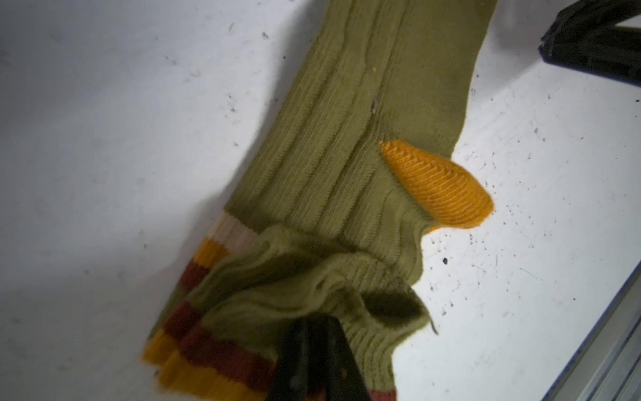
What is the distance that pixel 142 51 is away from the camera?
0.077 meters

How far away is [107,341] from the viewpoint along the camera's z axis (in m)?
0.080

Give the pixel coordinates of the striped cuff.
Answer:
(213,353)

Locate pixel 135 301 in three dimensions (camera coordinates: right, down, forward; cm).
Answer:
(-6.6, 3.4, 8.2)

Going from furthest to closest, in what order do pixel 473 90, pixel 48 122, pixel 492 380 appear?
pixel 492 380 → pixel 473 90 → pixel 48 122

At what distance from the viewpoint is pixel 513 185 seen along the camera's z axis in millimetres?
149

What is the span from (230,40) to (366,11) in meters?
0.056

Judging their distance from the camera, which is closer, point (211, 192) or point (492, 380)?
point (211, 192)

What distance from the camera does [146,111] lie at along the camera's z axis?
0.079 meters

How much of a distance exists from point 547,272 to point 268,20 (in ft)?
0.736

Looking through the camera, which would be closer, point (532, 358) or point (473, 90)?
point (473, 90)

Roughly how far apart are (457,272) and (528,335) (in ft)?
0.271

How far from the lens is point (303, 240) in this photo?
0.089 m

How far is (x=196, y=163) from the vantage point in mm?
85

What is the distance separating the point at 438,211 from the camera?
96 mm

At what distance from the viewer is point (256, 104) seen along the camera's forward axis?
91mm

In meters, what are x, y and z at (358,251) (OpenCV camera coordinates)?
(0.015, 0.019, 0.096)

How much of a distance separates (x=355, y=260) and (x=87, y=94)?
0.349 ft
